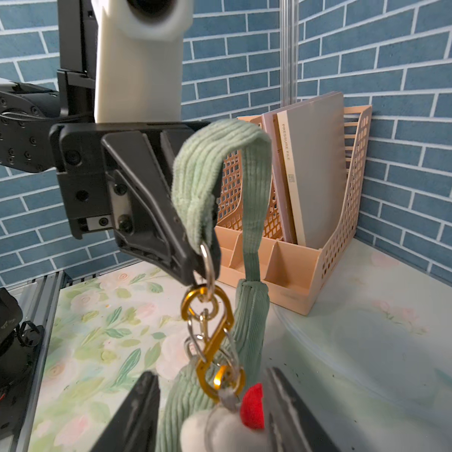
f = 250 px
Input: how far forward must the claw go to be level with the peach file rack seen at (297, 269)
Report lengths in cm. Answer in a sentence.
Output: The approach-axis offset between the TCP and the peach file rack seen at (297, 269) is 33.6 centimetres.
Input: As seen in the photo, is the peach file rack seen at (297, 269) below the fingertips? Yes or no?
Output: No.
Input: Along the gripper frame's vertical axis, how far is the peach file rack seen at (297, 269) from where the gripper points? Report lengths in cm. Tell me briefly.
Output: Move 17.8 centimetres down.
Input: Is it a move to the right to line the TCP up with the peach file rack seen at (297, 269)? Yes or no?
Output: Yes.
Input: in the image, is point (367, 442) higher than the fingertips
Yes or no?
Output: No.
